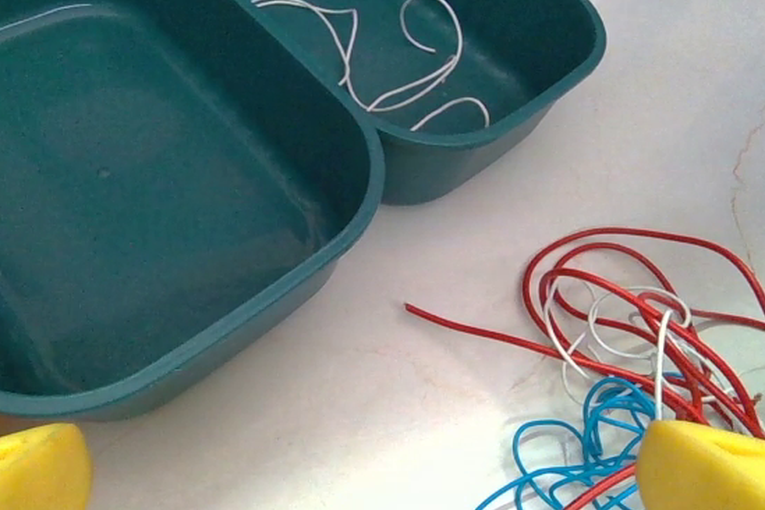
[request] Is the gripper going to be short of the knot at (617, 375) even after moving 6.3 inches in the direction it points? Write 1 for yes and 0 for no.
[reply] 0
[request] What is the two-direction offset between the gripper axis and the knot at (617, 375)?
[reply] It's 4.5 inches right and 3.3 inches down in the gripper's frame.
